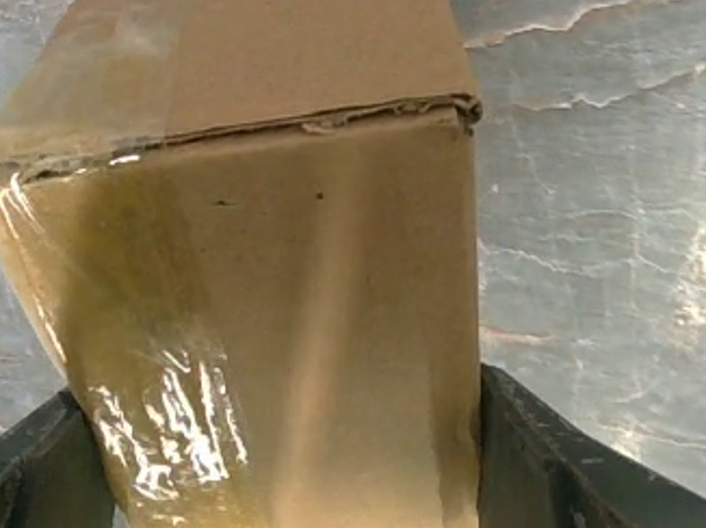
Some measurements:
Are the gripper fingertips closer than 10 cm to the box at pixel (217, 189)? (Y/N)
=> Y
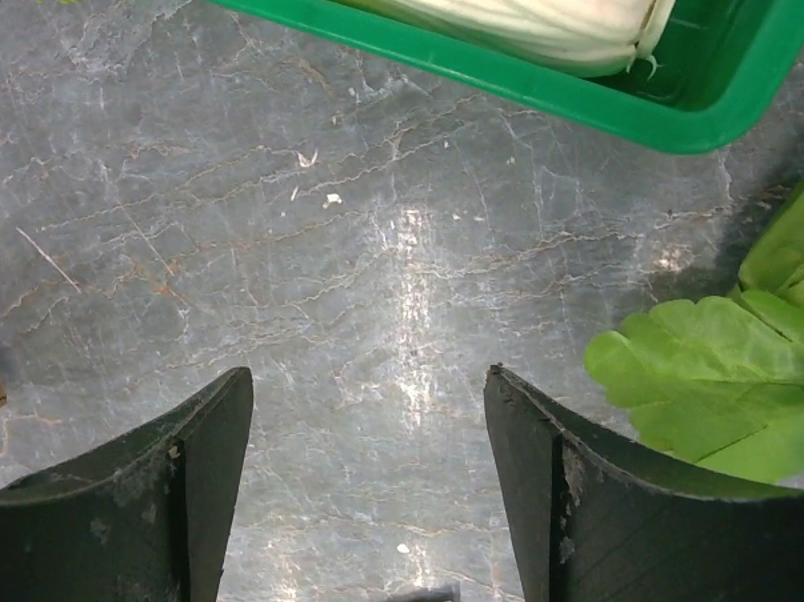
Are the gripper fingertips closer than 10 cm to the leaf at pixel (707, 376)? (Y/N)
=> N
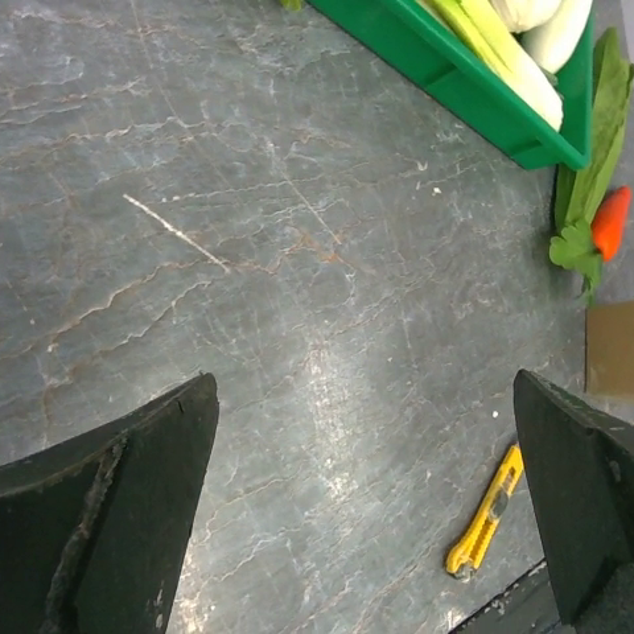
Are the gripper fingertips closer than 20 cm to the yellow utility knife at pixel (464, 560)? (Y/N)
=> N
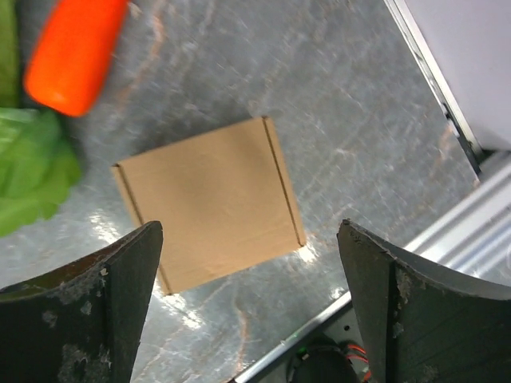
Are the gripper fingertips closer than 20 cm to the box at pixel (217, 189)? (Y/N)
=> Y
